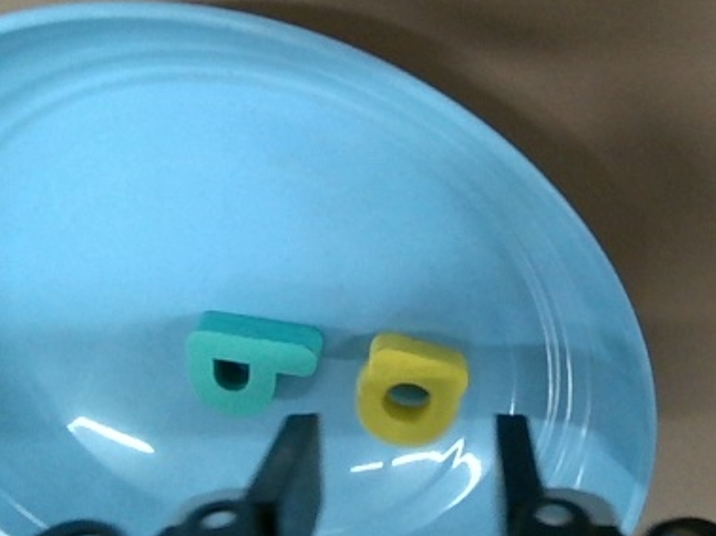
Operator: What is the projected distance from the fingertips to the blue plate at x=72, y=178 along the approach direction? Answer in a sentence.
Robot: The gripper's remaining advance to be level with the blue plate at x=72, y=178 is 6 mm.
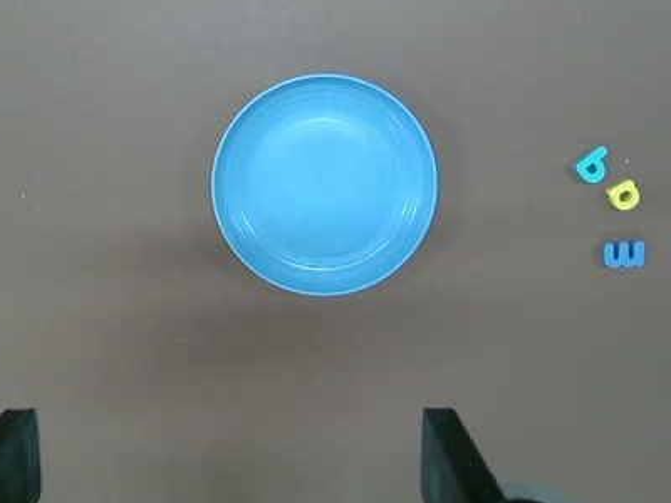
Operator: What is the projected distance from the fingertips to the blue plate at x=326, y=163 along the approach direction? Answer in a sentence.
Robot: The gripper's remaining advance to be level with the blue plate at x=326, y=163 is 428 mm.
